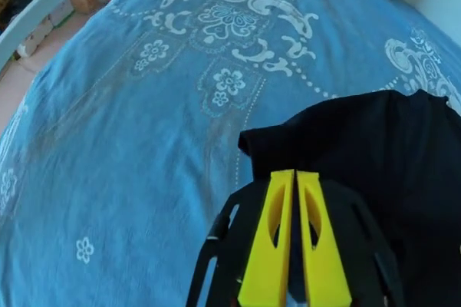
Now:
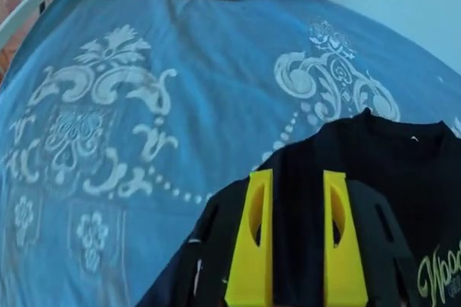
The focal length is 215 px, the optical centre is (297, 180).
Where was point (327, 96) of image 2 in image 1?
[419, 78]
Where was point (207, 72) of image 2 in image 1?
[340, 27]
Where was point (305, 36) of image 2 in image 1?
[408, 34]
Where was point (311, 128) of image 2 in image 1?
[406, 91]
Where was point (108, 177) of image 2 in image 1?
[256, 54]
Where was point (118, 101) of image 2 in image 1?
[271, 16]
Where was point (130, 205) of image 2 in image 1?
[270, 76]
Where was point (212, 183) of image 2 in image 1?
[337, 90]
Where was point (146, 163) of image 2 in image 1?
[290, 58]
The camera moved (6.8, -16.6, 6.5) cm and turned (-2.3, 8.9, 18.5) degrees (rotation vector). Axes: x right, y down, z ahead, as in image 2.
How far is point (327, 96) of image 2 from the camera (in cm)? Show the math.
In image 1: (419, 78)
Lens distortion: too large to triangulate
Depth ≈ 37.5 cm
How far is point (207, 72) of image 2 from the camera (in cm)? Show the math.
In image 1: (340, 27)
Lens distortion: too large to triangulate
Depth ≈ 30.2 cm
